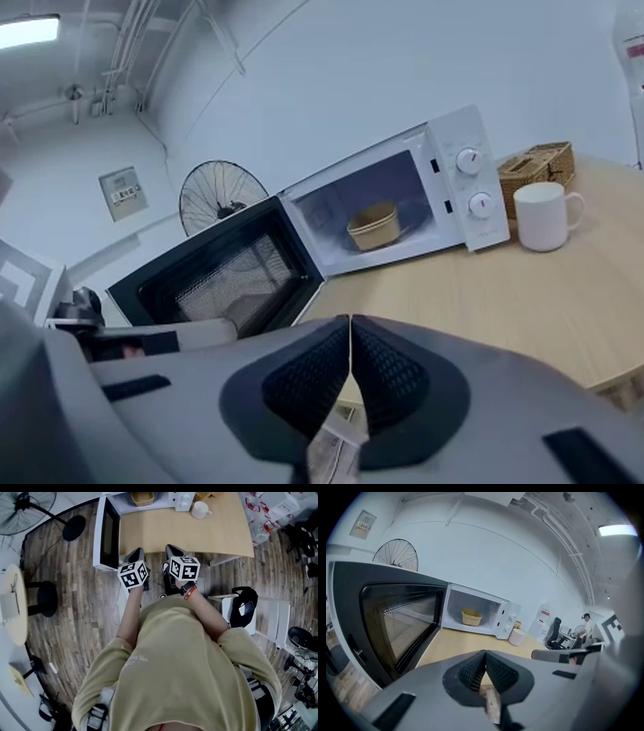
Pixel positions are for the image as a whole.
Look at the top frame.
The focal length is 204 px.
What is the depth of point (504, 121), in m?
0.816
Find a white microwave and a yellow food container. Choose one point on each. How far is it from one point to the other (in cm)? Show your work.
White microwave: pixel (456, 184), depth ≈ 31.6 cm
Yellow food container: pixel (376, 227), depth ≈ 43.3 cm
Offset in the image plane ≈ 14.4 cm
Depth offset = 43.3 − 31.6 = 11.7 cm
Straight-line distance = √(offset in the image plane² + depth offset²) = √(14.4² + 11.7²) = 18.6 cm
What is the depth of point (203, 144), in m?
1.797
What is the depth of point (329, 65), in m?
1.047
